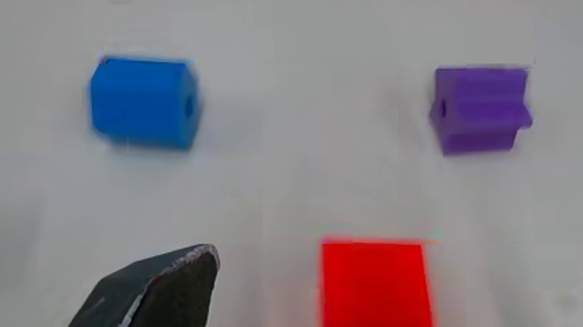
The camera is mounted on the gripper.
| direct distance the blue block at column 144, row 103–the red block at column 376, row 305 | 11.3 centimeters |
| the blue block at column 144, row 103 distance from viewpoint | 19.7 centimeters |
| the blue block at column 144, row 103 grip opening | 3.8 centimeters |
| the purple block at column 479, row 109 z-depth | 21.1 centimeters |
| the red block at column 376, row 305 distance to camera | 15.2 centimeters |
